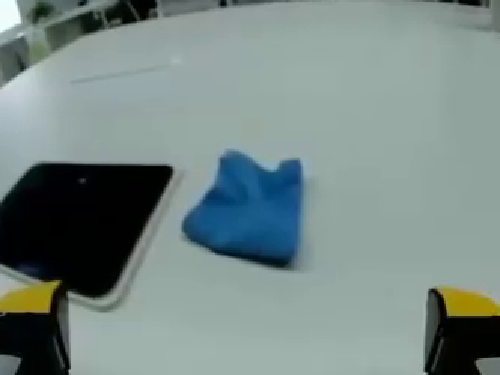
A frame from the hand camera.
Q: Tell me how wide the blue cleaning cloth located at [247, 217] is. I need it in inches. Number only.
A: 3.1
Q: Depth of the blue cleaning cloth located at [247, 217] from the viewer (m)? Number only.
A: 0.231
